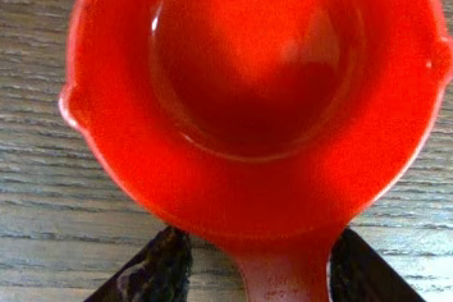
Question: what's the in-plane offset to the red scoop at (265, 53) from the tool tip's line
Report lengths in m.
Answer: Right by 0.00 meters / up by 0.04 meters.

